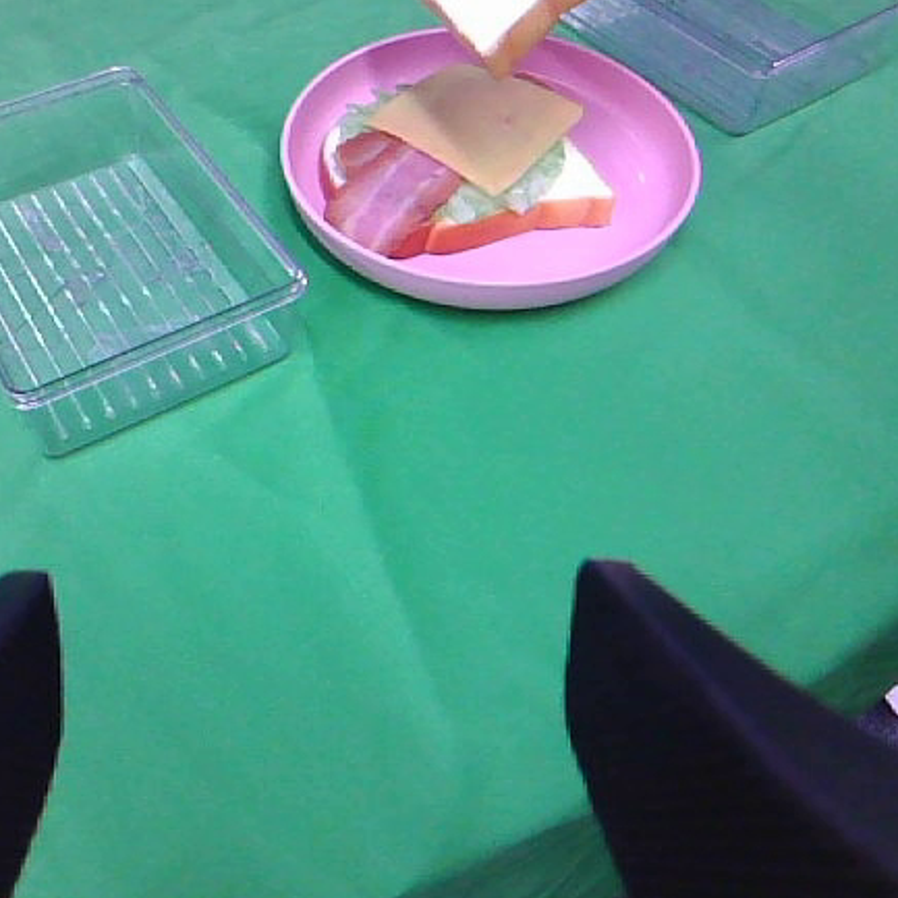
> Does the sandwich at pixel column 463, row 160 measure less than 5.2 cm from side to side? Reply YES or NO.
NO.
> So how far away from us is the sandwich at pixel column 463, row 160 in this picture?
50.9 cm.
